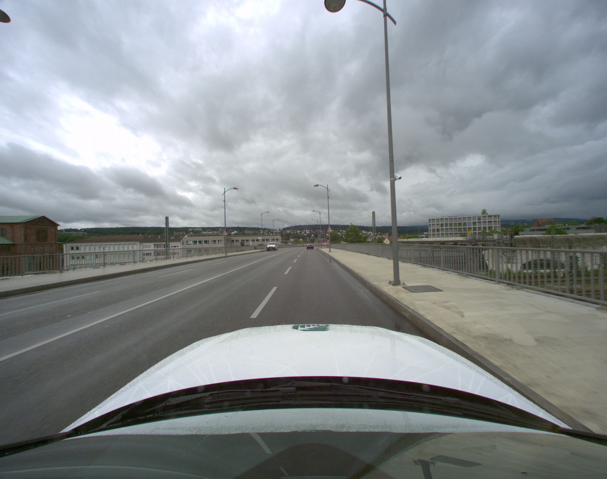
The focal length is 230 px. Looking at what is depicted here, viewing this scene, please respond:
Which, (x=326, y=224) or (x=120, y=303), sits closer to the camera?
(x=120, y=303)

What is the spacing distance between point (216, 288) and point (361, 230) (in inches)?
1981

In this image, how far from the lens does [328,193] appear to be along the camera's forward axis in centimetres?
2925

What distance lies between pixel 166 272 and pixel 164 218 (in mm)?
39627

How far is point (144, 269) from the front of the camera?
45.9ft

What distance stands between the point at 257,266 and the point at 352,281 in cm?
729

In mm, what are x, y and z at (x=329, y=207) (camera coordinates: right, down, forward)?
(2751, -3875, 29216)

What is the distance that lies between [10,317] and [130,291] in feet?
8.30

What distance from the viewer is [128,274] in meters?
12.6

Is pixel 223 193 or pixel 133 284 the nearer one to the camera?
pixel 133 284

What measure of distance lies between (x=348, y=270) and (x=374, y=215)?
37.1 meters

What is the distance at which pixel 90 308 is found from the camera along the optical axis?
17.4 feet

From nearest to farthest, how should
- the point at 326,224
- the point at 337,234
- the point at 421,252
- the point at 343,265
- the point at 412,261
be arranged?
the point at 421,252
the point at 412,261
the point at 343,265
the point at 326,224
the point at 337,234

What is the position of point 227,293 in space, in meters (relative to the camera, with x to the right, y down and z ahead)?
(-2.33, 1.58, 6.55)

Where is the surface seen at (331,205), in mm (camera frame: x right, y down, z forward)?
(3061, -4124, 28814)

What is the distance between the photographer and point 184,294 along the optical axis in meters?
6.64

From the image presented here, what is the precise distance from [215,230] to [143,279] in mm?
19472

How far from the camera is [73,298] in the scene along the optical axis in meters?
6.57

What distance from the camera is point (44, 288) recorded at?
863 cm

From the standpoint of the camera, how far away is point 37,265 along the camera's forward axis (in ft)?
36.1

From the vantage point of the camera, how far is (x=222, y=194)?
29.2 metres

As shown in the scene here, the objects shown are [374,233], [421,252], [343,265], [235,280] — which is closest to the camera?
[235,280]

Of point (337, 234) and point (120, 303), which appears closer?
point (120, 303)
